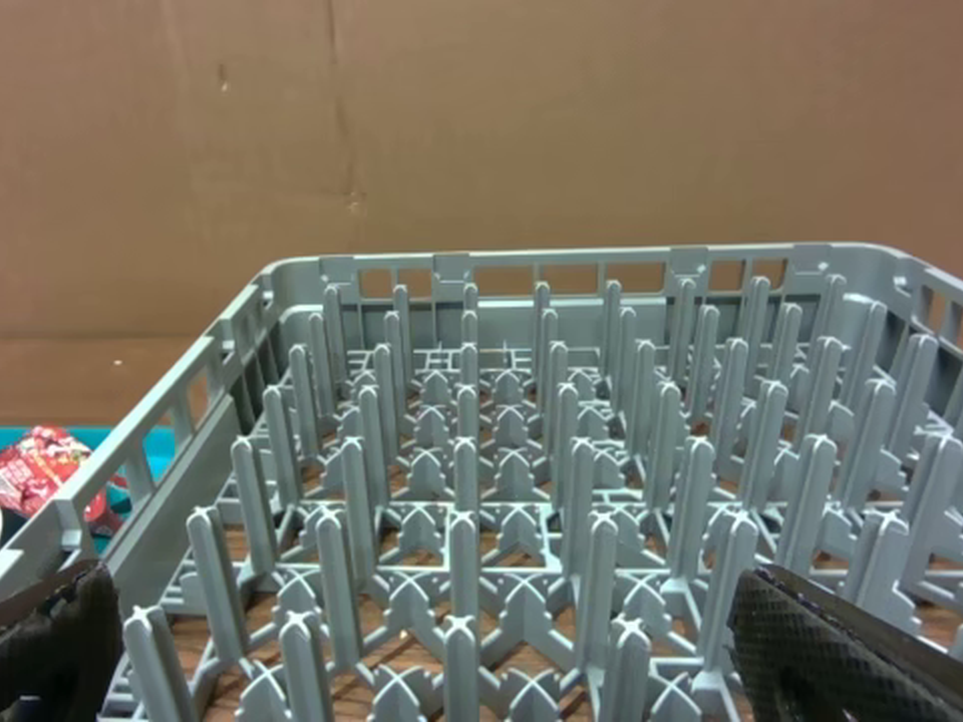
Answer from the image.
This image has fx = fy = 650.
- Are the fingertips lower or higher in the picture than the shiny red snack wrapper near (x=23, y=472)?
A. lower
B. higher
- A
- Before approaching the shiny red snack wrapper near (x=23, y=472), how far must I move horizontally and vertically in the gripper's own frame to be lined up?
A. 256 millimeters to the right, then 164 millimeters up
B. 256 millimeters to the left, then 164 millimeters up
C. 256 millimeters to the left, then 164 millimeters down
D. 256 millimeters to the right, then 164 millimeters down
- C
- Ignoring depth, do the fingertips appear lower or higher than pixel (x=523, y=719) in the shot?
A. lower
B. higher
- B
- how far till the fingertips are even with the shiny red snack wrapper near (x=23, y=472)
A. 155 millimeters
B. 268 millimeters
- B
